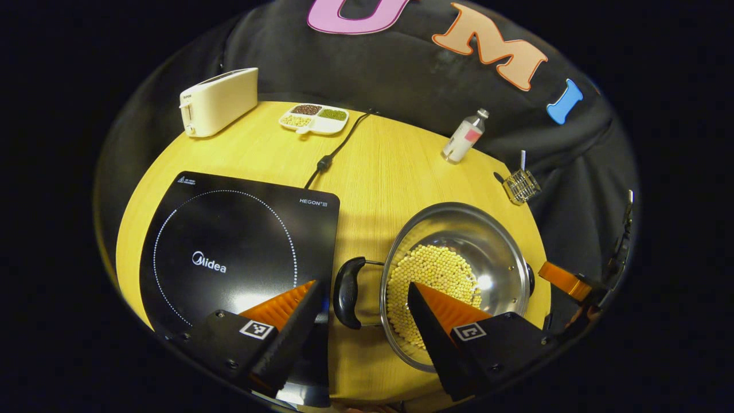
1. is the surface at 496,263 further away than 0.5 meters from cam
No.
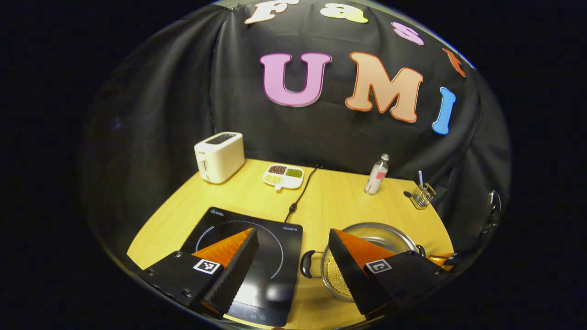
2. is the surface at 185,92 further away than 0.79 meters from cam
No.
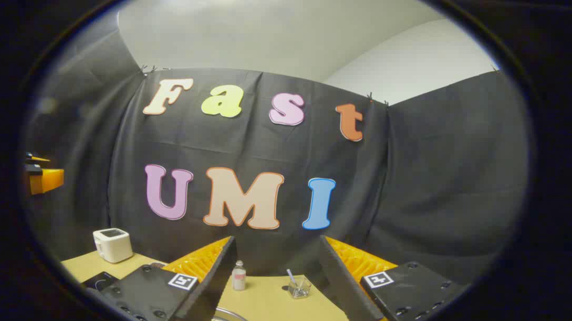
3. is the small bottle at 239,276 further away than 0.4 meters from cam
Yes.
